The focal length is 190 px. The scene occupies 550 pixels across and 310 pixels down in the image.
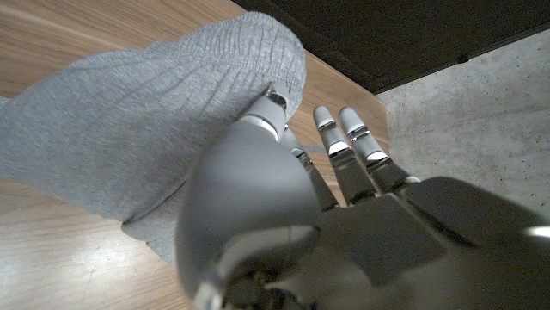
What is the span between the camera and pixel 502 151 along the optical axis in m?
0.61

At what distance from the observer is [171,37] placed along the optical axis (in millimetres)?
308

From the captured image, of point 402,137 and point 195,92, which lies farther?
point 402,137

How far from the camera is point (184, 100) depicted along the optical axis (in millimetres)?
117

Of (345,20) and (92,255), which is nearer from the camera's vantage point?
(92,255)

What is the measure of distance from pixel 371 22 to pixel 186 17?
1.288 feet

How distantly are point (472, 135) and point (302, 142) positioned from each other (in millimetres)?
640

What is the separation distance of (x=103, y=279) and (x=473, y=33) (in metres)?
0.85

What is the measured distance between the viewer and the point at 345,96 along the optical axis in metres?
0.66

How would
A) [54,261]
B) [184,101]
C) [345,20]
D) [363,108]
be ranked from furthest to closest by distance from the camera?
[363,108] → [345,20] → [54,261] → [184,101]

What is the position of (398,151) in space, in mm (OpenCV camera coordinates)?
(536, -52, 832)

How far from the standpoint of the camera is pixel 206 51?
12.3cm

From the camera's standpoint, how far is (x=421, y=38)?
18.94 inches

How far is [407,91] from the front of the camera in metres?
0.80

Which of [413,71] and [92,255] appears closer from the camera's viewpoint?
[92,255]

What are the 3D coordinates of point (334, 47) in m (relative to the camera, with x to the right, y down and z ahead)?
(0.160, -0.289, 0.515)

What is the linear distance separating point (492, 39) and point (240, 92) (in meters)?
0.74

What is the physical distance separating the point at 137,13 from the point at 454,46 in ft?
2.39

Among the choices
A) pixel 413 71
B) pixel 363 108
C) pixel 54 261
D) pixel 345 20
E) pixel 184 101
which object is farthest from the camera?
pixel 363 108

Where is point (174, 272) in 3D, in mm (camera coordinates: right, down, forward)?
(-145, 143, 274)

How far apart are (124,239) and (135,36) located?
0.851 feet

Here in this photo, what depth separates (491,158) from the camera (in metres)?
0.63

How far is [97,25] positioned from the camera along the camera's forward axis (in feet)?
0.82
